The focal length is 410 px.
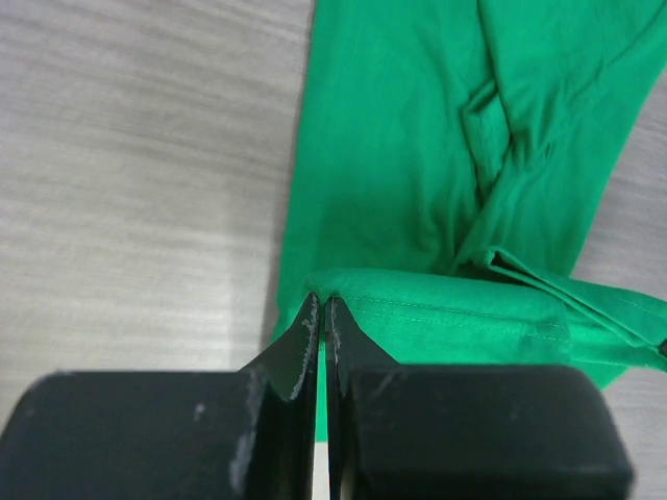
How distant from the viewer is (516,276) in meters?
0.194

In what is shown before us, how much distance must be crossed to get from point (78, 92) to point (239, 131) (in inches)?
2.92

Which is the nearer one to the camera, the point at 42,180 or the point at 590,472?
the point at 590,472

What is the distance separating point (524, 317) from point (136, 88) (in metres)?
0.206

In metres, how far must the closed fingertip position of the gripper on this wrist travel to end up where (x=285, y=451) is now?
0.098

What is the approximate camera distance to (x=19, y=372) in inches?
8.75

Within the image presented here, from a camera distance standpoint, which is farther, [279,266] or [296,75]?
[279,266]

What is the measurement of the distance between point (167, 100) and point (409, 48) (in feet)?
0.412

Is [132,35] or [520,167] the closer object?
[132,35]

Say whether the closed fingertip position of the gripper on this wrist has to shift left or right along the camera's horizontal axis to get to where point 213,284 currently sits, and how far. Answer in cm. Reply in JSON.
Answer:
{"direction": "left", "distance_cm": 6.6}

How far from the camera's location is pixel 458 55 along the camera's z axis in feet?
0.722

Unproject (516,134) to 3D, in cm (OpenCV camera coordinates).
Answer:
(10.2, -6.6, 22.8)

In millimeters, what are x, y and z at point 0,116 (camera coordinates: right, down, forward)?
(-151, -62, 183)

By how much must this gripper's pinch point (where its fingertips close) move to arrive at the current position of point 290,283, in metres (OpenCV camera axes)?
(-0.022, 0.000, 0.090)

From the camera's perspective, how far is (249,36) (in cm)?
19.8

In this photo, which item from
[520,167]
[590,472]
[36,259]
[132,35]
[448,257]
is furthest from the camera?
[448,257]

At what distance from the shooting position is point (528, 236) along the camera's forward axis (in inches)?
10.40

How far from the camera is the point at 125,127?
197mm

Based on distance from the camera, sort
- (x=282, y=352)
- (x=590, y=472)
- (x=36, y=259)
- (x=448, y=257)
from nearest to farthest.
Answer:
1. (x=590, y=472)
2. (x=282, y=352)
3. (x=36, y=259)
4. (x=448, y=257)

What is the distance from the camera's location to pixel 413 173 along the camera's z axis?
236mm

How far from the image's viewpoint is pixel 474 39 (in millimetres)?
218

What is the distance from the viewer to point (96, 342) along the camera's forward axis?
0.227 m

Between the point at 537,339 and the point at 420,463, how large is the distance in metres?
0.170

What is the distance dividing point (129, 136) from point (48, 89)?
0.125 feet

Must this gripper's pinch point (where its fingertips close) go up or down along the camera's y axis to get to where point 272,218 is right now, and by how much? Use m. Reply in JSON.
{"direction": "up", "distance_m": 0.037}

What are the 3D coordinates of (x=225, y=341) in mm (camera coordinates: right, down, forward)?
(-66, 54, 246)

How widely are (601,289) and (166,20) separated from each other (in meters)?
0.242
